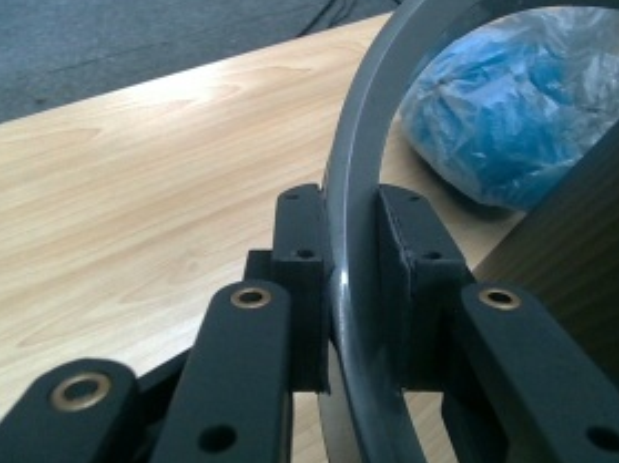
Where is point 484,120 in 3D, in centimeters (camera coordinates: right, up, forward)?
(14.2, 9.0, 38.9)

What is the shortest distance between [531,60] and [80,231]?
408 mm

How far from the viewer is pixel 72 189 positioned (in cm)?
41.8

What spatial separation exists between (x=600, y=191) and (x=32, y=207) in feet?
1.35

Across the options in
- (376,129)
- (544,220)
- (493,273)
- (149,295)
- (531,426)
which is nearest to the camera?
(531,426)

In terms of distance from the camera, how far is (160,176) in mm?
438

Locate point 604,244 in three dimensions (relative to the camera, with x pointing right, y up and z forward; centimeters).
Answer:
(14.6, -0.7, 23.4)

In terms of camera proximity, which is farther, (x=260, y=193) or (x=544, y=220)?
(x=260, y=193)

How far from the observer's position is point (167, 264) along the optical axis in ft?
1.31

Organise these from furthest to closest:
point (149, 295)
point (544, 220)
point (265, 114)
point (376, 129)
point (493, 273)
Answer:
point (265, 114) > point (149, 295) > point (493, 273) > point (544, 220) > point (376, 129)

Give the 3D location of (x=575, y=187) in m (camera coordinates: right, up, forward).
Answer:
(0.150, 0.025, 0.267)

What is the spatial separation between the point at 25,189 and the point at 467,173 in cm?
37.6

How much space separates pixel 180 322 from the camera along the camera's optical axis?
38.0 centimetres

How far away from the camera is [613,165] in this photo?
0.23 m

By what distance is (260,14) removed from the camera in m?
1.48

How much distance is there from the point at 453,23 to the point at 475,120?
0.907 feet

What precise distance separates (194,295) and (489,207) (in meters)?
0.30

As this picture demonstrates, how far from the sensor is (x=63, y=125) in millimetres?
446

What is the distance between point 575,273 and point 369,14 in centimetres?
151.5

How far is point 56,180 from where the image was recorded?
419 millimetres

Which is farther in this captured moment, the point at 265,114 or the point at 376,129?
the point at 265,114

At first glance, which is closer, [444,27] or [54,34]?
[444,27]

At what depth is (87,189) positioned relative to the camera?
42.1 cm
